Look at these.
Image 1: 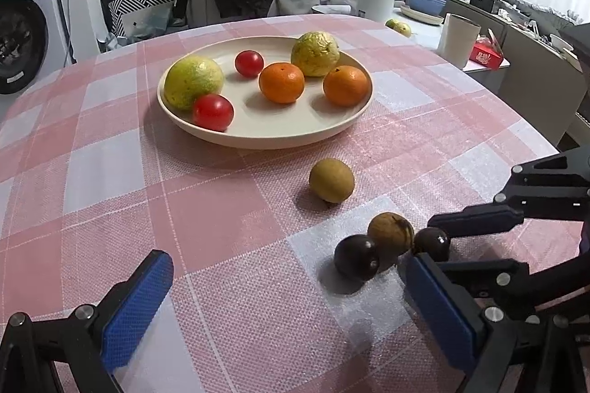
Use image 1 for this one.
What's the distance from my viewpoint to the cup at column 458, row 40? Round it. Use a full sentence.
The range from the camera to the cup at column 458, row 40 is 21 inches.

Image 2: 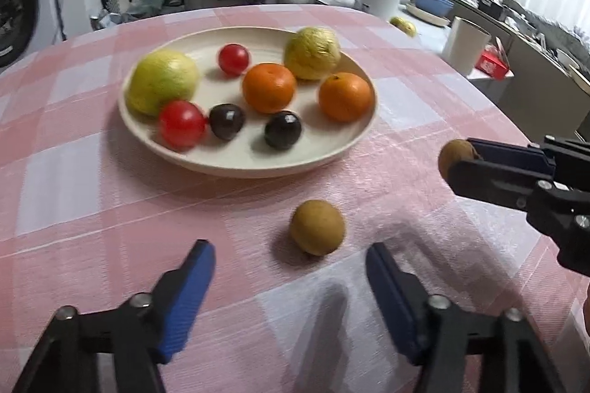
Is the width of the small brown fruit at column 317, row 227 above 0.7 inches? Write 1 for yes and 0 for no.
1

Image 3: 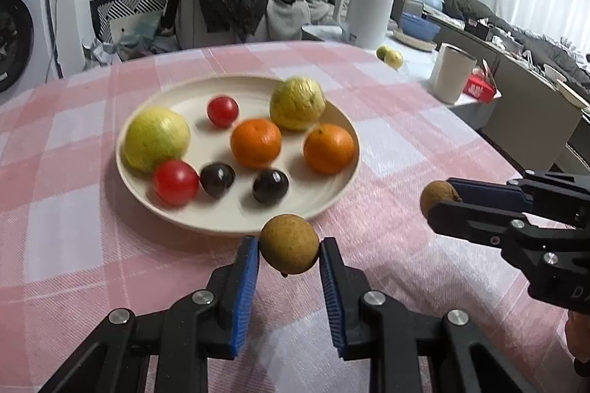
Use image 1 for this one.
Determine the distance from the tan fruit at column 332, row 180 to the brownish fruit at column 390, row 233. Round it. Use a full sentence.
The distance of the tan fruit at column 332, row 180 from the brownish fruit at column 390, row 233 is about 2 inches.

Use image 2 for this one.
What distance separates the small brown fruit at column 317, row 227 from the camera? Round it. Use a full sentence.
In camera coordinates, the small brown fruit at column 317, row 227 has a depth of 5 inches.

